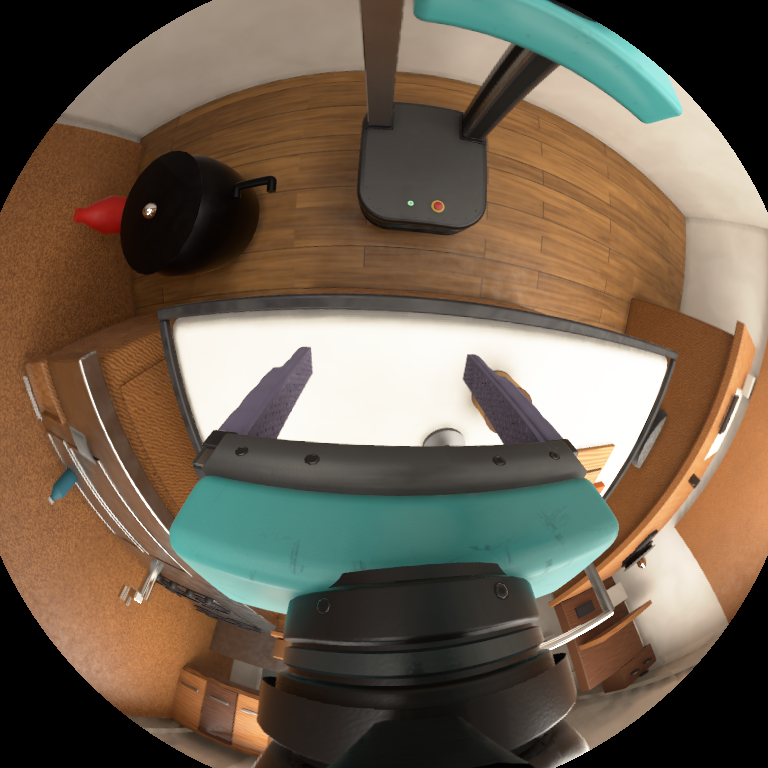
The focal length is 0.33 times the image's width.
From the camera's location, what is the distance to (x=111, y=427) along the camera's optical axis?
378 mm

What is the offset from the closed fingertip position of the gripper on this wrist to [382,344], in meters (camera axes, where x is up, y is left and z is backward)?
(0.034, 0.007, -0.120)

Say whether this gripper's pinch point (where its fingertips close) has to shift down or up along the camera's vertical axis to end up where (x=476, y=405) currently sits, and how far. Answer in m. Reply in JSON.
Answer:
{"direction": "down", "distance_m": 0.048}

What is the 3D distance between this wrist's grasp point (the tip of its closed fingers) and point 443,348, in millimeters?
148

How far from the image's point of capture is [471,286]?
1.112m

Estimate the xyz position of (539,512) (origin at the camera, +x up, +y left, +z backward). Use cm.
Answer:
(-3.4, -4.1, -5.3)

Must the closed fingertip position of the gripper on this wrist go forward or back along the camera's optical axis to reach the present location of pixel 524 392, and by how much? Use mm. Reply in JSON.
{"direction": "forward", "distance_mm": 87}

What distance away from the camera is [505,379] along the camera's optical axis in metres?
0.159

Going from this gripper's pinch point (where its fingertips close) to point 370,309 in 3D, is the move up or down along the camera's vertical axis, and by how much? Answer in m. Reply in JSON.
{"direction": "up", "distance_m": 0.072}

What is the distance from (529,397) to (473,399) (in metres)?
0.086

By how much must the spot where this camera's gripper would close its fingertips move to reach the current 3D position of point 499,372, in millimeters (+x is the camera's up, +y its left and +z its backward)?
(-1, -162, -133)

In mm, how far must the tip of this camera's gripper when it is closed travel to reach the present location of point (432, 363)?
146

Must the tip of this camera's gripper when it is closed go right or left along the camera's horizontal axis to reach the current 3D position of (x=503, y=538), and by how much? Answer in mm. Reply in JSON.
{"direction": "right", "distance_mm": 23}

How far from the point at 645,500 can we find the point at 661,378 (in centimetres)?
131.8

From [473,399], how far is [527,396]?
8.4 cm

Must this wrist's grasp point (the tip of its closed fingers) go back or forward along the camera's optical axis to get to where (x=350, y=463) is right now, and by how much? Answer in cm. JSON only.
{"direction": "back", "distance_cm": 13.6}

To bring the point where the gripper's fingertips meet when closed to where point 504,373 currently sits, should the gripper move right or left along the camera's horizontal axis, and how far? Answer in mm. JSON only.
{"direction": "right", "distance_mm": 171}

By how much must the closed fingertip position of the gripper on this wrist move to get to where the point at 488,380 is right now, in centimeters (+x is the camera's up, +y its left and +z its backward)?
(-1.5, -6.6, 4.6)

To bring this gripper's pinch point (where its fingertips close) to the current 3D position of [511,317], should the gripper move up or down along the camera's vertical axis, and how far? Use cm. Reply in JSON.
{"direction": "up", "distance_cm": 7.0}

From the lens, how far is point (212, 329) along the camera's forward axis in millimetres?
310
